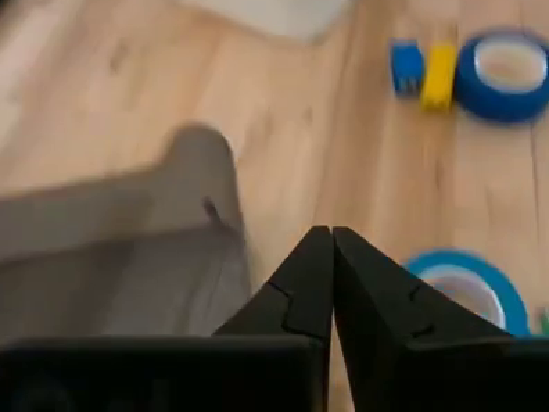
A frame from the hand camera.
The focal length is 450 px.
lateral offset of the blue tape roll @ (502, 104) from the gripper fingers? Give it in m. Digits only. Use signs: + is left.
-0.114
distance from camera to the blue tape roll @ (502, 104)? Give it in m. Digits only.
0.264
